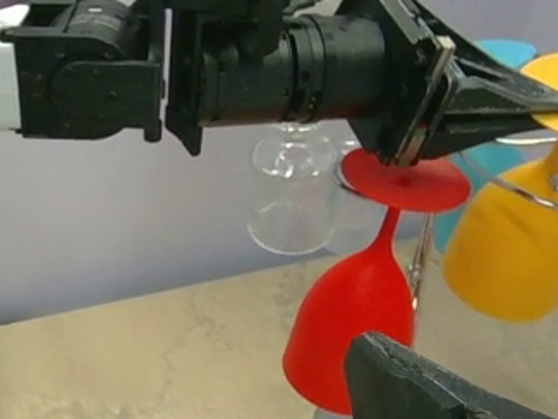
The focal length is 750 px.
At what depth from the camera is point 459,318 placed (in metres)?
0.884

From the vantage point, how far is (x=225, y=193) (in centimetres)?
91.9

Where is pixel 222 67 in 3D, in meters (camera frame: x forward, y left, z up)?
(0.381, 0.030, 0.070)

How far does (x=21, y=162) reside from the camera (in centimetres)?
79.2

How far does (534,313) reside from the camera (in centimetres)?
52.8

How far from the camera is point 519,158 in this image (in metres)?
0.576

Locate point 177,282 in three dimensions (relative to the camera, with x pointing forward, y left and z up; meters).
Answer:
(0.956, 0.133, -0.095)

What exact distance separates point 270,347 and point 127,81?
0.512 meters

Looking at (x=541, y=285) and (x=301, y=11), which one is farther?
(x=541, y=285)

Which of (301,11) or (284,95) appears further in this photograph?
(301,11)

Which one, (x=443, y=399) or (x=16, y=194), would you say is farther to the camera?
(x=16, y=194)

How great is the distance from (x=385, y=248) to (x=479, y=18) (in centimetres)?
53.2

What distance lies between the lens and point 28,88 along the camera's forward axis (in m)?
0.367

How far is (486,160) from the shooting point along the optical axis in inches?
22.68

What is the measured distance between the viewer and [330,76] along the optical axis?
0.405m

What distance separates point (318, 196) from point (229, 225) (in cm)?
40.1

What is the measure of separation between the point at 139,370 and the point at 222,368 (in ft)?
0.290

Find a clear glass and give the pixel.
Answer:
(292, 189)
